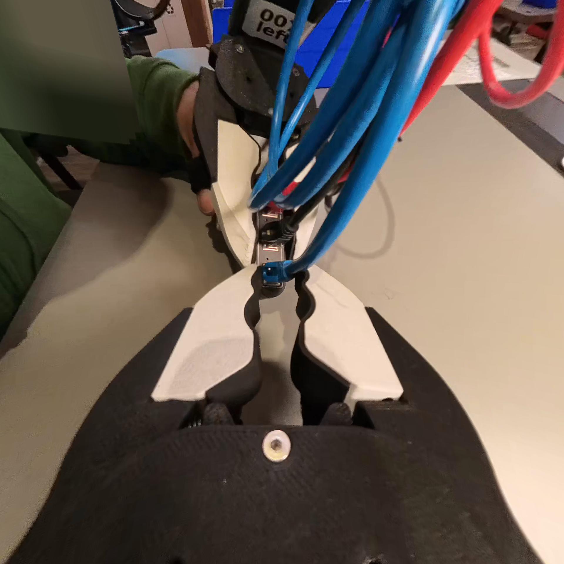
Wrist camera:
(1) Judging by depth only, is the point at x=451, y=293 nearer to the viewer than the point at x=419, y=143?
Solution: Yes
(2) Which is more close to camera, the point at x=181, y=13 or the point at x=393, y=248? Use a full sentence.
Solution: Of the point at x=393, y=248 and the point at x=181, y=13, the one nearer the lens is the point at x=393, y=248.
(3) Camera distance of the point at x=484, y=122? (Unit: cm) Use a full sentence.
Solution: By my estimate, the point at x=484, y=122 is 34.4 cm from the camera.
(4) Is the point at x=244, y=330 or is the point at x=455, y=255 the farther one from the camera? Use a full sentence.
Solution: Of the point at x=244, y=330 and the point at x=455, y=255, the more distant from the viewpoint is the point at x=455, y=255.
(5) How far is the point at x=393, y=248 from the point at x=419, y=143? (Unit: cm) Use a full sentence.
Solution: Measured point to point, the point at x=393, y=248 and the point at x=419, y=143 are 19.8 cm apart.
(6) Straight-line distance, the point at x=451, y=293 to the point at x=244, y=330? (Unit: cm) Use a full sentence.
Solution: Between the point at x=451, y=293 and the point at x=244, y=330, the distance is 19.5 cm.
